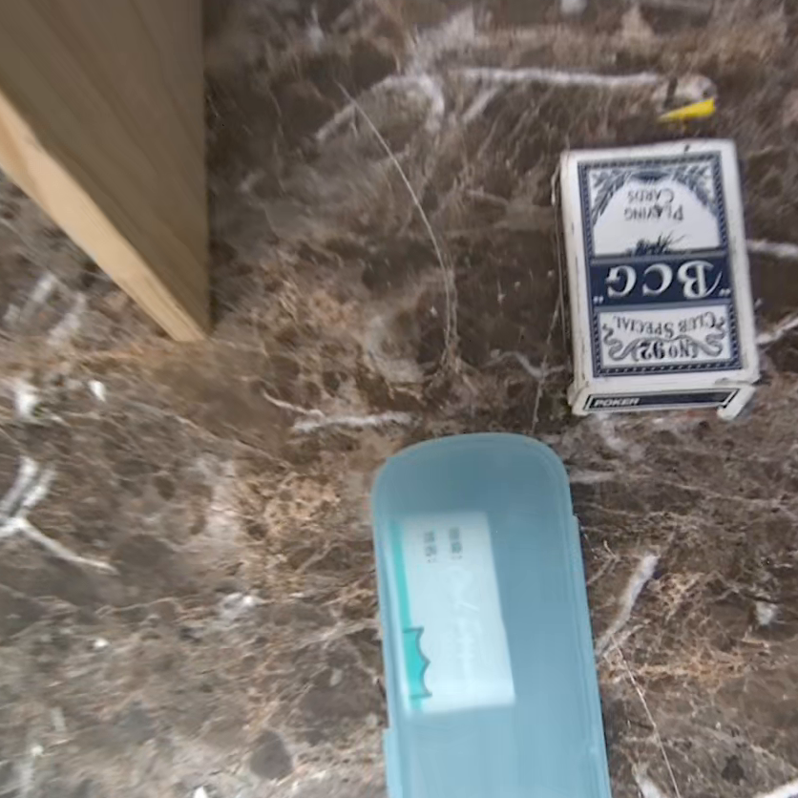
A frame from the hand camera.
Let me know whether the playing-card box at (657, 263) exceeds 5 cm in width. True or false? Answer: true
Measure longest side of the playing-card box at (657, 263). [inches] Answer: 3.8 in
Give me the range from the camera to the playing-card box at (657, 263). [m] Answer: 0.243 m
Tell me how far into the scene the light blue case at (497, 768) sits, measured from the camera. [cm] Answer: 22.6 cm
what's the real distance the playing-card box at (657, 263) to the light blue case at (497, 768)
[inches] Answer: 7.2 in
